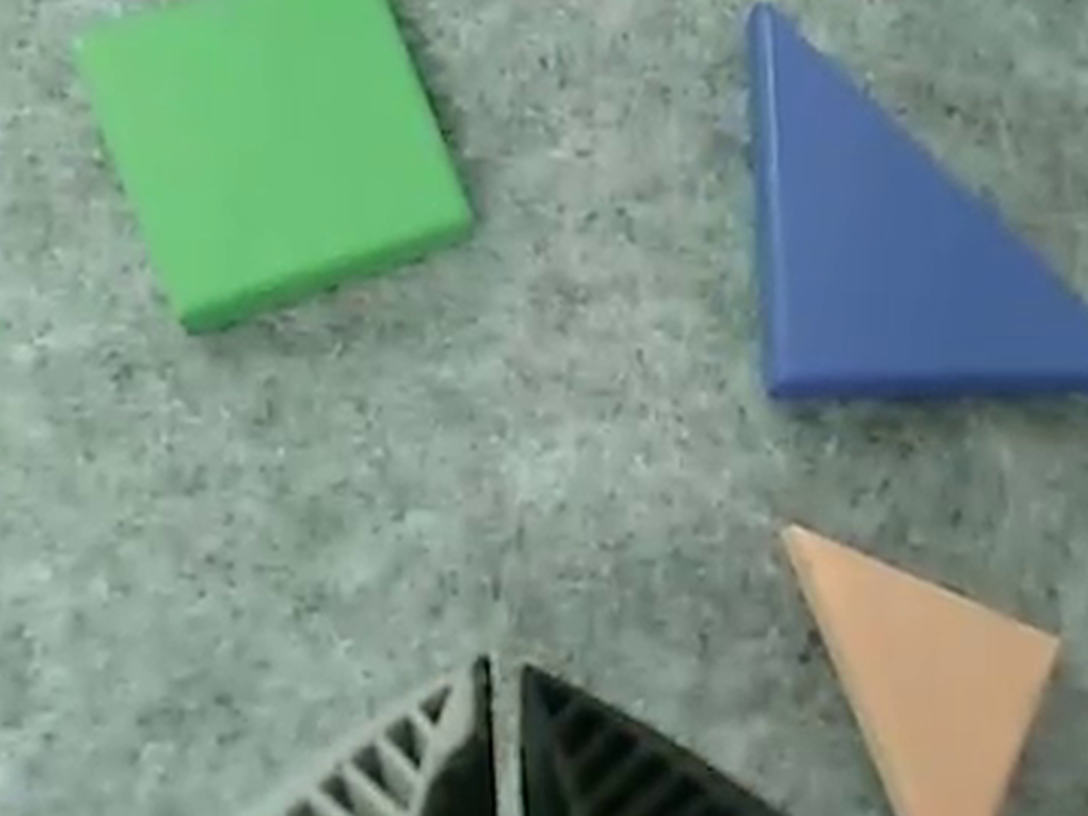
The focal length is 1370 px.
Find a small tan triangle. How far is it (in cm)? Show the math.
Position in the image: (935, 714)
Edge pixels: (860, 726), (1058, 644)
Size in the image = √((1058 − 860)² + (726 − 644)²) = 214 px
Physical size ≈ 2.3 cm
Depth = focal length × physical size / size in the image = 1370 × 2.3 / 214 = 14.7 cm
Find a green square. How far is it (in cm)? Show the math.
Position in the image: (279, 137)
Edge pixels: (124, 188), (420, 82)
Size in the image = √((420 − 124)² + (188 − 82)²) = 314 px
Physical size ≈ 3.3 cm
Depth = focal length × physical size / size in the image = 1370 × 3.3 / 314 = 14.4 cm
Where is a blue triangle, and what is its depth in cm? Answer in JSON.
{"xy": [905, 258], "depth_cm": 15.4}
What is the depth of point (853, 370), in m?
0.152
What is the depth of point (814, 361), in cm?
15.1
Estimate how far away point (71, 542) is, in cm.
15.0
